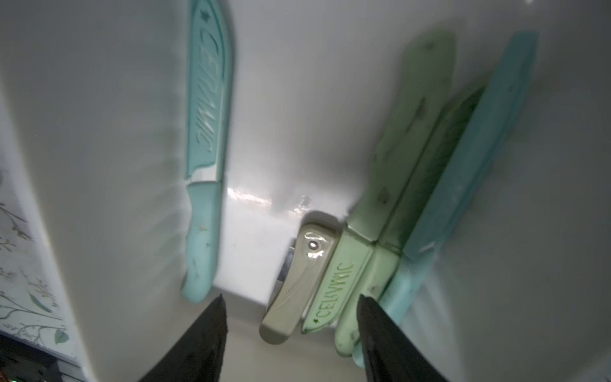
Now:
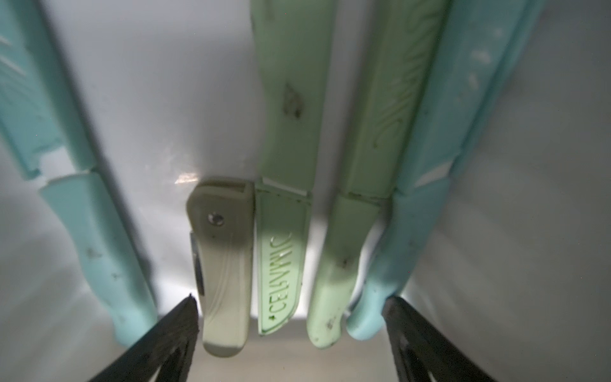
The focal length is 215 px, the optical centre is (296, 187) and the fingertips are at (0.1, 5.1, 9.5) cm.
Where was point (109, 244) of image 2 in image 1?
[213, 224]
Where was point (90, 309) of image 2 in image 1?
[179, 265]
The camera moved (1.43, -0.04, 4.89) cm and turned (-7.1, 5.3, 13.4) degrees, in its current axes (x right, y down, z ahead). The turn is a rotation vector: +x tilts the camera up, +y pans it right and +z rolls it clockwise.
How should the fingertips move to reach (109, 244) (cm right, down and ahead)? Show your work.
In image 1: (213, 224)
Lens distortion: small
Corrected for the turn = (213, 224) rotated by (7.1, -5.3, -13.4) degrees = (199, 219)
Parallax in x = 199 - 109 = 90 px
Pixels from centre = 199 - 296 = -97 px
Depth = (focal length * move right - pixels from centre * move ahead) / parallax = (215 * 1.43 - (-97) * 4.89) / 90 = (307.45 - (-474.33)) / 90 = 781.78 / 90 = 8.7 cm
Right of the camera = (x - centre x) * depth / focal length = (109 - 296) * 8.7 / 215 = -7.6 cm
Down from the camera = (y - centre y) * depth / focal length = (244 - 187) * 8.7 / 215 = 2.3 cm
Offset = (right, down, depth) - fingertips = (-7.6, 2.3, 8.7) - (0.1, 5.1, 9.5) = (-7.7, -2.8, -0.8) cm
Between the fingers? no
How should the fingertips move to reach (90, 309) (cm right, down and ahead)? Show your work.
In image 1: (179, 265)
Lens distortion: small
Corrected for the turn = (179, 265) rotated by (7.1, -5.3, -13.4) degrees = (177, 266)
Parallax in x = 177 - 90 = 87 px
Pixels from centre = 177 - 296 = -119 px
Depth = (focal length * move right - pixels from centre * move ahead) / parallax = (215 * 1.43 - (-119) * 4.89) / 87 = (307.45 - (-581.91)) / 87 = 889.36 / 87 = 10.2 cm
Right of the camera ≈ -9.8 cm
Down from the camera ≈ 5.5 cm
Offset = (right, down, depth) - fingertips = (-9.8, 5.5, 10.2) - (0.1, 5.1, 9.5) = (-9.9, 0.4, 0.7) cm
Between the fingers? no
